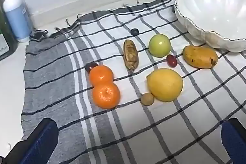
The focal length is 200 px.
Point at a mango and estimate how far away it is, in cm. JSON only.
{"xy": [199, 56], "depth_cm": 38.1}
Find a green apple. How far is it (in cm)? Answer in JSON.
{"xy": [160, 45], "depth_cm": 41.1}
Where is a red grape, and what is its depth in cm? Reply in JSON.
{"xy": [171, 61], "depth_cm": 40.4}
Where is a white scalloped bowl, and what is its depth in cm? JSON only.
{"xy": [226, 19], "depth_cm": 53.6}
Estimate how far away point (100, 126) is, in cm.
31.4
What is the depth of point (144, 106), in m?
0.341
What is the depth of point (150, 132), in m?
0.304
